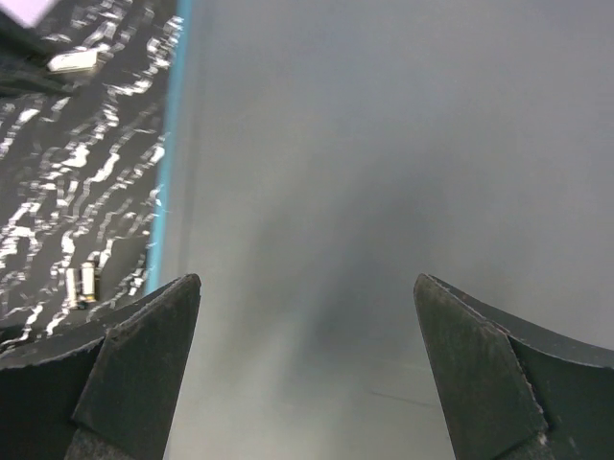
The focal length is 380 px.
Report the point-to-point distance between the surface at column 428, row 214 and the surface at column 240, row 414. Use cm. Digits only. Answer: 14.4
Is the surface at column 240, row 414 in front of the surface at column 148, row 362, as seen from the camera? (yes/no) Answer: no
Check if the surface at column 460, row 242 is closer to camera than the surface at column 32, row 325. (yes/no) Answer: yes
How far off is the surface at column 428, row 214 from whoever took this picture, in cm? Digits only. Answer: 20.1
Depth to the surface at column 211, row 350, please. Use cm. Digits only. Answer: 20.2
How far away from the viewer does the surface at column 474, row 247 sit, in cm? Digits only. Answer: 19.3
